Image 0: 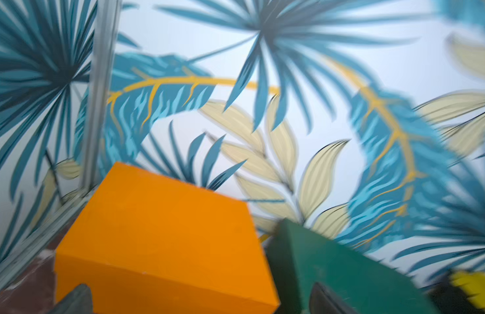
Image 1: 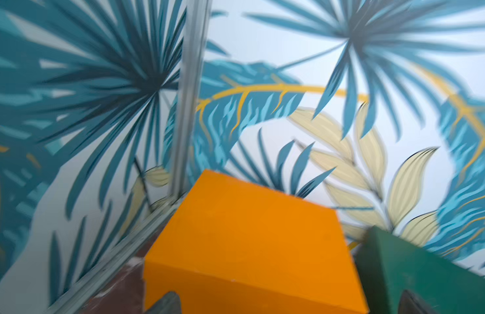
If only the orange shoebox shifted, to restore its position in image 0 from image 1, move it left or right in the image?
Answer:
left
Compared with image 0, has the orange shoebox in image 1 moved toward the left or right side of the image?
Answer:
right
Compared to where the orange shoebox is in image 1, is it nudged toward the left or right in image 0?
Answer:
left
